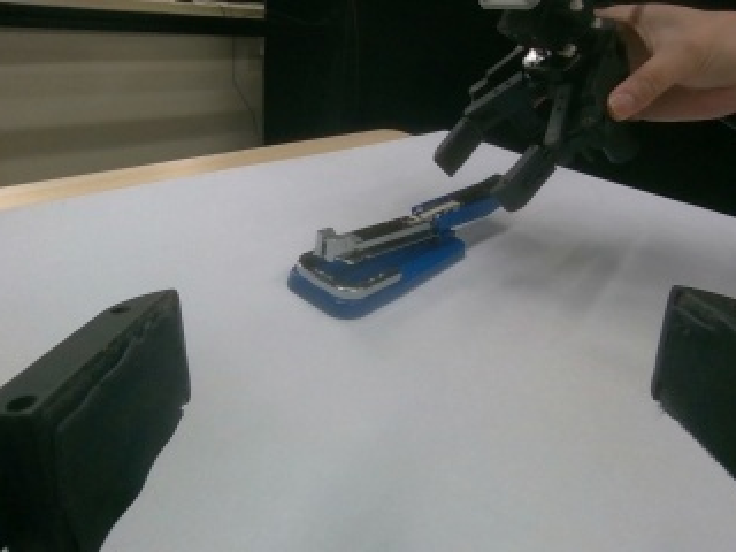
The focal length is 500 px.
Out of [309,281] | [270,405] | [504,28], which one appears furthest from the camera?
[504,28]

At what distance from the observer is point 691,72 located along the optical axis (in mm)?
297

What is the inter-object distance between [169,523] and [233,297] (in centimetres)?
13.9

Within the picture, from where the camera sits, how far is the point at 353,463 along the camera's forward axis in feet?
0.65

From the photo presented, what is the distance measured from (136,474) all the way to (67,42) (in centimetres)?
147.1

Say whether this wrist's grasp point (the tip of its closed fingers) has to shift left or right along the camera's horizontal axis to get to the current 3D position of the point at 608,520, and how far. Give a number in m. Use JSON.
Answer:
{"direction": "right", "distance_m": 0.083}

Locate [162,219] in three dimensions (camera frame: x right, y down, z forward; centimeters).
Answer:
(-14.7, -4.0, 35.8)

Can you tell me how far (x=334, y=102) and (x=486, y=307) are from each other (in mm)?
1126

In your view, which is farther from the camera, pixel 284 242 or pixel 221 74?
pixel 221 74

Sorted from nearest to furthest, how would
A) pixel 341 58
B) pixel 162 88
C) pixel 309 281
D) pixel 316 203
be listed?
pixel 309 281
pixel 316 203
pixel 341 58
pixel 162 88

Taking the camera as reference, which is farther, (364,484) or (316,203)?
(316,203)

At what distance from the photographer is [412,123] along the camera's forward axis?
1155 millimetres

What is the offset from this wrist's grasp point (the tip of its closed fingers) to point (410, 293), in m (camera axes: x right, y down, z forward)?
(0.017, 0.003, 0.204)

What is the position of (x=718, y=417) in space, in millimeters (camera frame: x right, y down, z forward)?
(55, 22, 78)

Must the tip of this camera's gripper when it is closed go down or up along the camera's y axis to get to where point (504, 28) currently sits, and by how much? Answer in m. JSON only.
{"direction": "up", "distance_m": 0.172}

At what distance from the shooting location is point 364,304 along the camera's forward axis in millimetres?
286

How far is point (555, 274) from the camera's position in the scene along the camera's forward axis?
0.36 meters

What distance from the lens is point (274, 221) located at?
0.38m

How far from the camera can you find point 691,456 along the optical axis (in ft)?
0.74

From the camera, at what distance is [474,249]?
385 mm

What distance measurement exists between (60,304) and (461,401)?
0.21 metres

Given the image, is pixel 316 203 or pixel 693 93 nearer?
pixel 693 93

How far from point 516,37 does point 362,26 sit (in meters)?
0.97

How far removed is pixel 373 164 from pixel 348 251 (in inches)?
10.07

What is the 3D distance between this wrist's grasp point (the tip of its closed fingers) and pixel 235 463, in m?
0.12

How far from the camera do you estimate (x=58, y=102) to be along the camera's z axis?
1258 millimetres

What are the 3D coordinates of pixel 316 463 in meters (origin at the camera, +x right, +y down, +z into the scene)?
(-0.020, 0.074, 0.197)
